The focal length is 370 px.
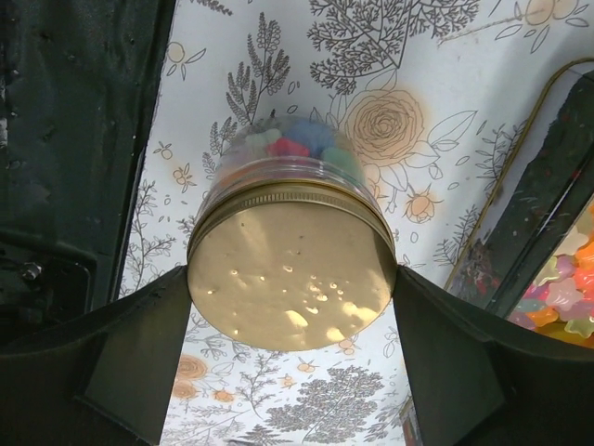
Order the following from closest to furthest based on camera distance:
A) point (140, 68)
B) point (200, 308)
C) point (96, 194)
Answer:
point (200, 308) < point (140, 68) < point (96, 194)

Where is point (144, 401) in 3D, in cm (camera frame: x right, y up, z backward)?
(-4.2, -4.8, -9.9)

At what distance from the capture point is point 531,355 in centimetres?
6.1

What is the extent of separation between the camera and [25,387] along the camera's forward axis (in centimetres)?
5.7

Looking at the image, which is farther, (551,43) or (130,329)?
(551,43)

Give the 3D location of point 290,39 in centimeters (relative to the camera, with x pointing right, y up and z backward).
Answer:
(-0.3, 8.2, -15.8)

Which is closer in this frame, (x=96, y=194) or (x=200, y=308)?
(x=200, y=308)

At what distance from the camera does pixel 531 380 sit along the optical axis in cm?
6.0

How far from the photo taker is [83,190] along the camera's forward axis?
21.1 cm

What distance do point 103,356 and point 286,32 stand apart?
14.2 centimetres

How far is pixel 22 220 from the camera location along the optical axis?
0.223 metres

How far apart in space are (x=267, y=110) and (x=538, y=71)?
12.5 centimetres

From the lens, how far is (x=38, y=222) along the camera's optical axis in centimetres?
22.5

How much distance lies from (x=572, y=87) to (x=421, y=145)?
65mm

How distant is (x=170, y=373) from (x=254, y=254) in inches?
1.89

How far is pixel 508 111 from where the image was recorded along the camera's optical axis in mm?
175

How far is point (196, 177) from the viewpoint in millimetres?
201
